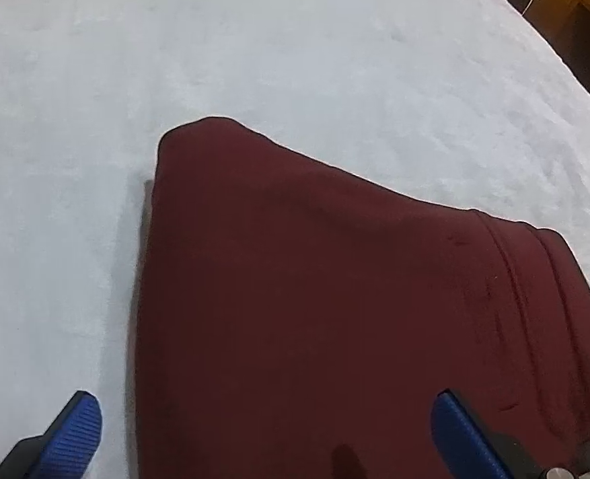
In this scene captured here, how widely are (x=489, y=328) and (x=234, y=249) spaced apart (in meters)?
0.149

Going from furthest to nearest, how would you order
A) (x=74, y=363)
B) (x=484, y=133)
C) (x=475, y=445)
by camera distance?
(x=484, y=133)
(x=74, y=363)
(x=475, y=445)

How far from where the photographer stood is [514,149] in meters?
0.437

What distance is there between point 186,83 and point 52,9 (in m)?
0.241

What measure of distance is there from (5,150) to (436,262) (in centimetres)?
30.9

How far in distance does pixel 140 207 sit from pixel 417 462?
0.221 m

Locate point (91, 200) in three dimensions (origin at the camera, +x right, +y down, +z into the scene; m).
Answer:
(-0.133, -0.028, 0.248)

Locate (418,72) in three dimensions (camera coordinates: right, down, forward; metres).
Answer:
(0.158, -0.214, 0.479)

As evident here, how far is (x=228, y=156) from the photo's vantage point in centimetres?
23.4

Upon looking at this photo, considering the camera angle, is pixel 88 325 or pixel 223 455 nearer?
pixel 223 455

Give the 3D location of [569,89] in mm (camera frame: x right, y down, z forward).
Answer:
(553, -311, 655)

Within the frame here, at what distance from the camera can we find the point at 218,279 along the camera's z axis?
0.619ft

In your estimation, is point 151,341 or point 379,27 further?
point 379,27

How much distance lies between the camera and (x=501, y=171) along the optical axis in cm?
40.1

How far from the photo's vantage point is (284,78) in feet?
1.277

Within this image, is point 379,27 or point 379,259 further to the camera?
point 379,27

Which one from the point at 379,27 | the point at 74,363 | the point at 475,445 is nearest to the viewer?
the point at 475,445

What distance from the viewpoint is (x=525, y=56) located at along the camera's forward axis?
2.191ft

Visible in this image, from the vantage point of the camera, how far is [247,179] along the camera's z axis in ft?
0.741

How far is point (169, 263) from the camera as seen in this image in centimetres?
19.2

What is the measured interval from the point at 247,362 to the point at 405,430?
0.079 m

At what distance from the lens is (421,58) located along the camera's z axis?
50.7 cm

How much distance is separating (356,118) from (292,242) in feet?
0.707
